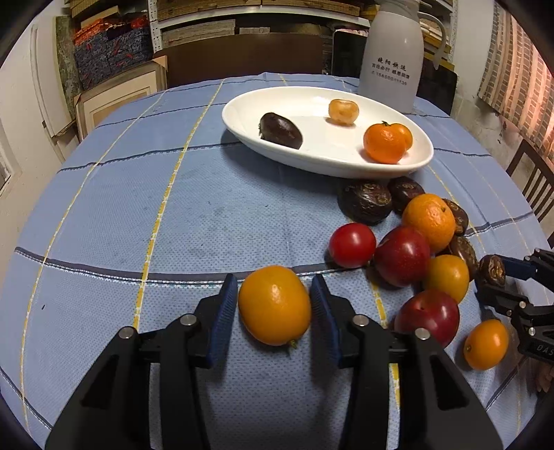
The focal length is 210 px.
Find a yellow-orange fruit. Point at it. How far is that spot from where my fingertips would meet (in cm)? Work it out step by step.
Where the fingertips would meet: at (273, 283), depth ≈ 13.1 cm
Yellow-orange fruit: at (275, 306), depth ≈ 9.2 cm
Forward = object depth − fingertip depth = 9.2 − 13.1 = -3.9 cm
Right of the fingertips ≈ 0.1 cm
Down from the fingertips ≈ 0.0 cm
Distance = √(forward² + right² + down²) = √((-3.9)² + 0.1² + 0.0²) = 3.9 cm
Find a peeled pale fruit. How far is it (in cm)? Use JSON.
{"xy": [342, 111], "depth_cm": 23.7}
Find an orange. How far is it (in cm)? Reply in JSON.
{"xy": [386, 143], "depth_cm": 17.2}
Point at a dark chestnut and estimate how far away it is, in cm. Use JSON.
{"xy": [280, 130], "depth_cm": 16.5}
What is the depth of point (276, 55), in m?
0.833
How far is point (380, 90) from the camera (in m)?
0.340
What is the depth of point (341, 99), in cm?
23.9
